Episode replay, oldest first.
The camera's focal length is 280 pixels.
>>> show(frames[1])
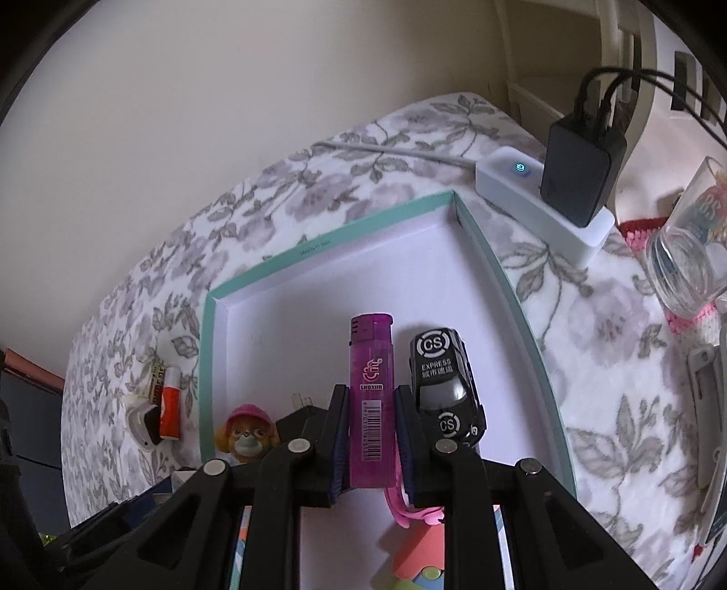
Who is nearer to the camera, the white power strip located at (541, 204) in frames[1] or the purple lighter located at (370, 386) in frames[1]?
The purple lighter
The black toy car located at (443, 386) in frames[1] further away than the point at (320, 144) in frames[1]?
Nope
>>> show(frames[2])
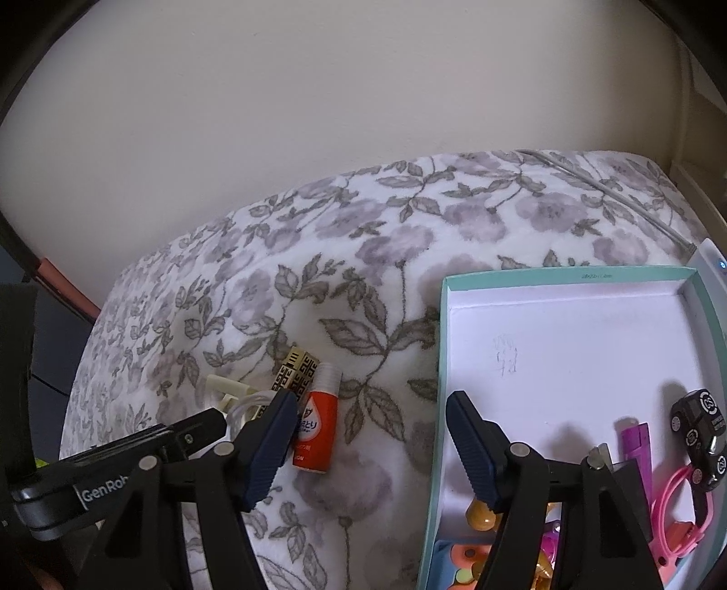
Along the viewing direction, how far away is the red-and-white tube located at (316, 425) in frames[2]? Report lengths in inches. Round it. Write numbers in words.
Six inches
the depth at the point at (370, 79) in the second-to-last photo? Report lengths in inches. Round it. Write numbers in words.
Eleven inches
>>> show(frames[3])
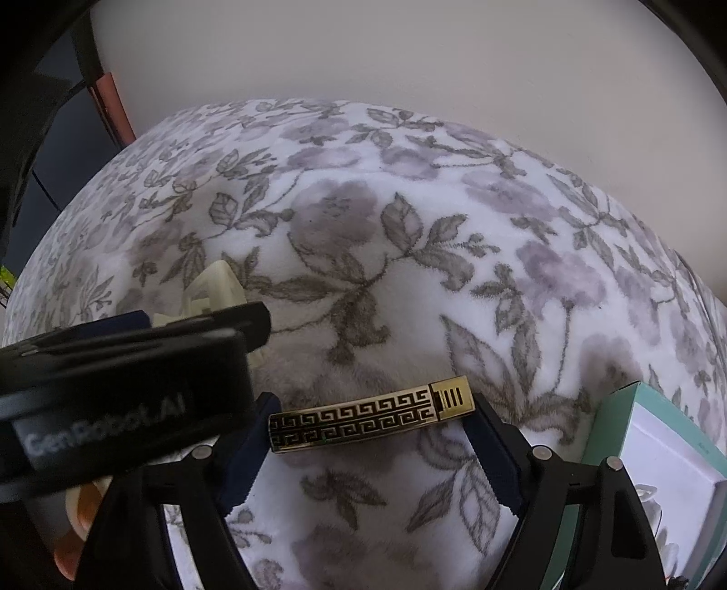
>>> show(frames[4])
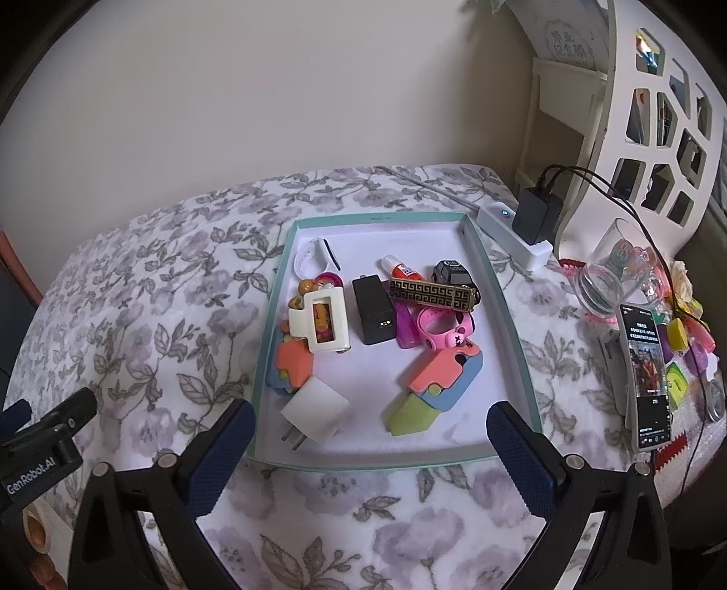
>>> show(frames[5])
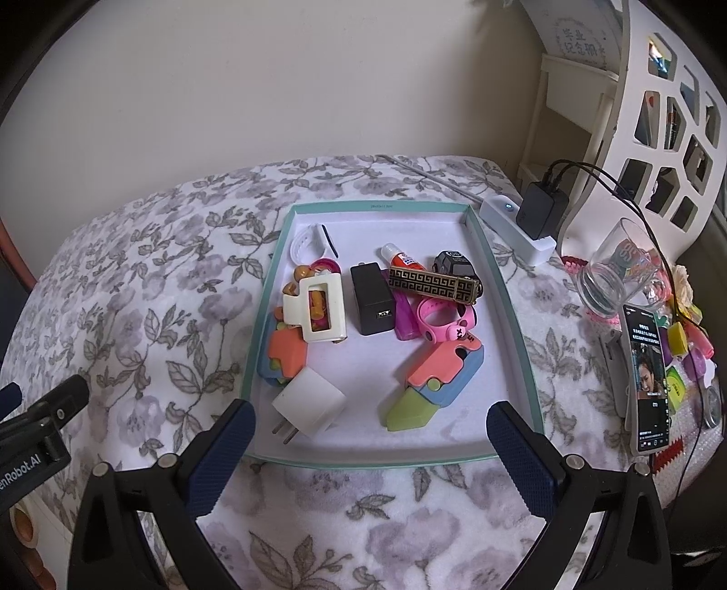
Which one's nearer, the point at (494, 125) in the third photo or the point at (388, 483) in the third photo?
The point at (388, 483) in the third photo
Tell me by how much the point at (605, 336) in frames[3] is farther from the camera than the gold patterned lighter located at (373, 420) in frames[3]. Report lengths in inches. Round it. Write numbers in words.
One inch
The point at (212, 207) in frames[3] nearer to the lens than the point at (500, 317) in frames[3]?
Nope
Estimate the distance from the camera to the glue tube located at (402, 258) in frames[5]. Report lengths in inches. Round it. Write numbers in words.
Eleven inches
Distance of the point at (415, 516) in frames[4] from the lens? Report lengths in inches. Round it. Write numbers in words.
Seven inches
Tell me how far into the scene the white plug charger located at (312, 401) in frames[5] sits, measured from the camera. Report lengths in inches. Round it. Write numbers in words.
Seven inches
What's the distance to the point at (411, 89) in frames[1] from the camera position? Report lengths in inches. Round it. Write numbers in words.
Eleven inches
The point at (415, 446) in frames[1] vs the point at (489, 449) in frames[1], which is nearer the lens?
The point at (415, 446) in frames[1]
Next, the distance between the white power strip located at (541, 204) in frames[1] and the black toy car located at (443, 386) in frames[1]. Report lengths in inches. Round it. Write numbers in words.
Six inches
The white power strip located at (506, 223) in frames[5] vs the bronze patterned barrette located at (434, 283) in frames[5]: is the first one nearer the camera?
Nope
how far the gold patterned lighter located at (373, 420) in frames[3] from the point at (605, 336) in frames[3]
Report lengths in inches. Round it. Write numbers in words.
Six inches
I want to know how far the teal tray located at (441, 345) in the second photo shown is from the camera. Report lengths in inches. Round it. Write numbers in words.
Six inches
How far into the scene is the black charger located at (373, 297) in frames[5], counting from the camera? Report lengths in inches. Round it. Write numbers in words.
Nine inches
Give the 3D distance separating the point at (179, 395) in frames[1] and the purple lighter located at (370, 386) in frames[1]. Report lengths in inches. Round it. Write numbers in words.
Nine inches
